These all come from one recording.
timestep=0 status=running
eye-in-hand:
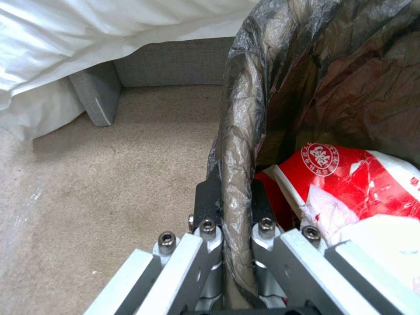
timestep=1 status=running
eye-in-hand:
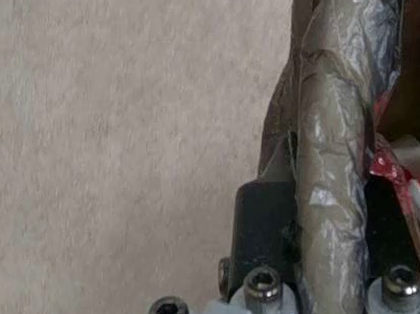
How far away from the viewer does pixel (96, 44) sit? 45.5 cm
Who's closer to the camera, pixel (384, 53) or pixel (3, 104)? Pixel (384, 53)
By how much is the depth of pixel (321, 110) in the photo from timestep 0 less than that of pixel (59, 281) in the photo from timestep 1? 19.2 cm
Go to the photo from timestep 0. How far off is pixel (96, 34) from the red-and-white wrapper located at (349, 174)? 50.2 cm
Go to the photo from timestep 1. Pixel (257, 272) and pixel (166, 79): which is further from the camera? Pixel (166, 79)
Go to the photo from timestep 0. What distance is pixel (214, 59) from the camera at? 65.1 cm
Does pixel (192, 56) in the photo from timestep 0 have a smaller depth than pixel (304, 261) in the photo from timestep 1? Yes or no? No
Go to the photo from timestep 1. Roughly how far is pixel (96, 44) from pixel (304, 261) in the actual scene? 37.9 cm
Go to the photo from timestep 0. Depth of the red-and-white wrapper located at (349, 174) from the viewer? 20.3 cm
